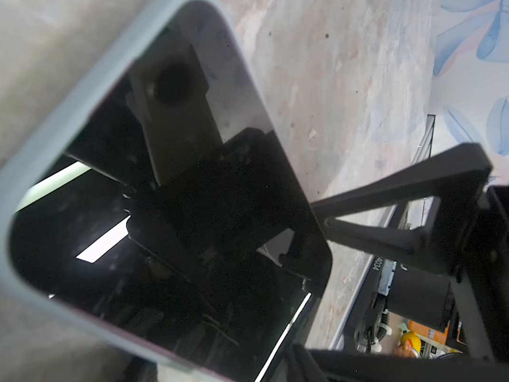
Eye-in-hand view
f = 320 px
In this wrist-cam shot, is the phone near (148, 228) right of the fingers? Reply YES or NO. NO
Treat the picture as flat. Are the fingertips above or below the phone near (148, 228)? below
